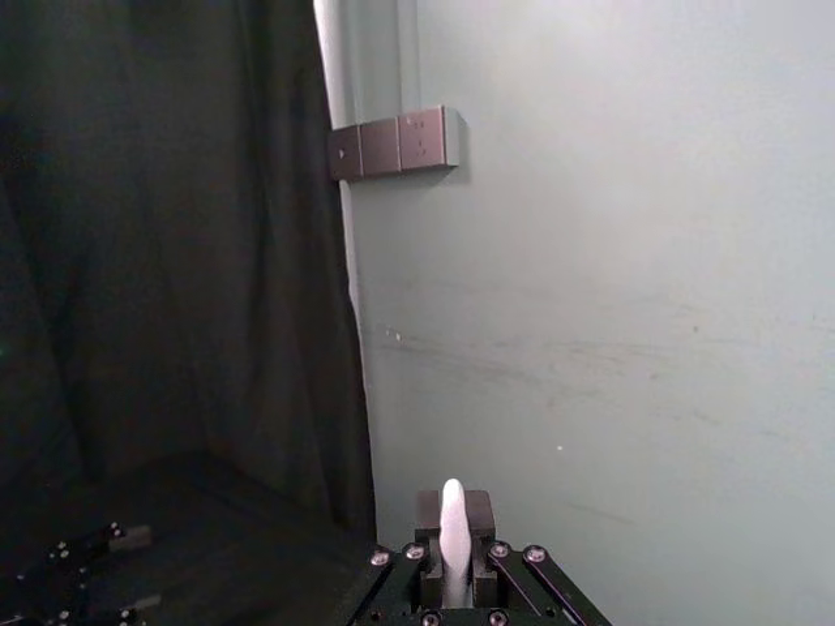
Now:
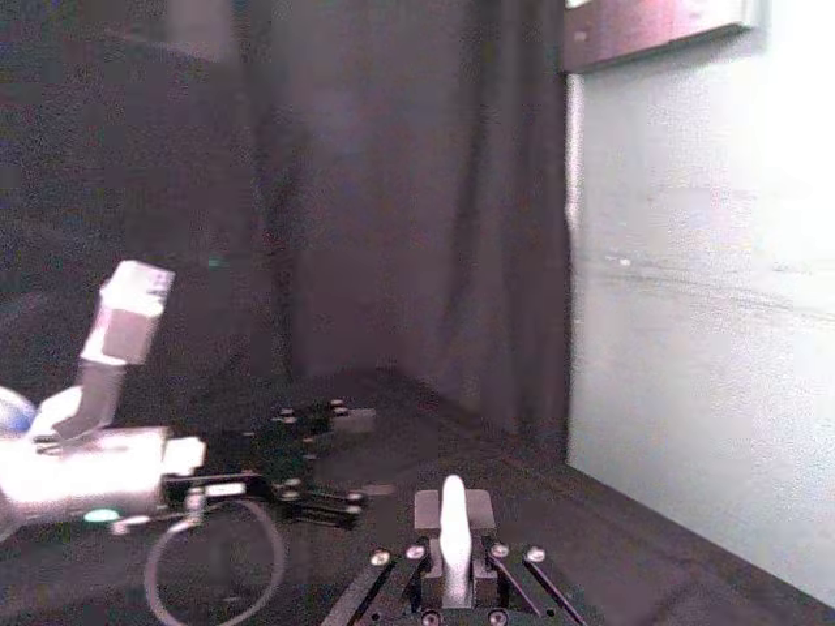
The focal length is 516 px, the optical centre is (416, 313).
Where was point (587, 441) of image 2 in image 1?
[388, 488]
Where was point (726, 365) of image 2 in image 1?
[475, 418]
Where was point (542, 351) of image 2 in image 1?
[340, 415]
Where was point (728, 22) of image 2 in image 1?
[439, 162]
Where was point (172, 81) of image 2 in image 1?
out of view
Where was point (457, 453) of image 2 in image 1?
[249, 534]
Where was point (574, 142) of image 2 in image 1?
[351, 235]
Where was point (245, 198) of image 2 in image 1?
[23, 309]
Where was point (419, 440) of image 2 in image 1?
[216, 526]
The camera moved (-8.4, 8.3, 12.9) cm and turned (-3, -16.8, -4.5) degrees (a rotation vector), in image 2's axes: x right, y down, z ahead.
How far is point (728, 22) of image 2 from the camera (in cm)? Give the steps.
Match in image 1: (439, 162)
Lens distortion: small
Without the rotation = (439, 162) rotated by (3, 16.8, 4.5) degrees = (613, 130)
Parallax in x = 613 - 728 = -115 px
Pixels from centre = 613 - 416 = 197 px
Depth = (focal length * move right - pixels from centre * move ahead) / parallax = (516 * (-8.4) - 197 * 12.9) / (-115) = (-4334.4 - 2541.3) / (-115) = -6875.7 / (-115) = 59.8 cm
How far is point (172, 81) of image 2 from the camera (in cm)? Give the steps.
Match in image 1: out of view, so can't triangulate
Estimated depth ≈ 68.0 cm
